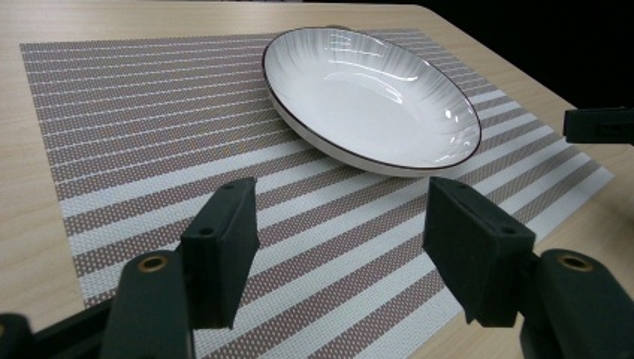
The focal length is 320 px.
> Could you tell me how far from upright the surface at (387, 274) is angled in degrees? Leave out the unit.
90
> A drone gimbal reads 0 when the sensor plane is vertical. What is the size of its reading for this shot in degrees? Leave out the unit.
46
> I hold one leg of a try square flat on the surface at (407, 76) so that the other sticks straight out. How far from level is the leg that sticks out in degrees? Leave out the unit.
43
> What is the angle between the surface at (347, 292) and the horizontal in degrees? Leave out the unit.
0
